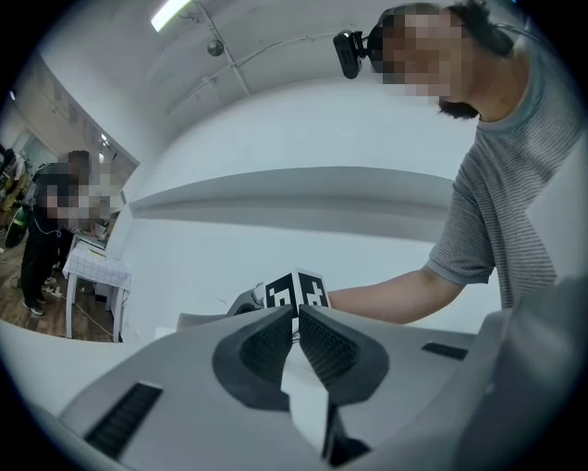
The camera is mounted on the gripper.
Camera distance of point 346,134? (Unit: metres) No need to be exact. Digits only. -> 0.39
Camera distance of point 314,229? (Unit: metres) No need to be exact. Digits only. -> 0.51
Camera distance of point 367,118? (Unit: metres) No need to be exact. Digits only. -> 0.38
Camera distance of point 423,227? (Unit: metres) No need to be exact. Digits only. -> 0.39
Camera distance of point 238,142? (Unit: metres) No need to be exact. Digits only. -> 0.58
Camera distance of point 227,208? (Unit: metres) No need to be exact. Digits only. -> 0.69
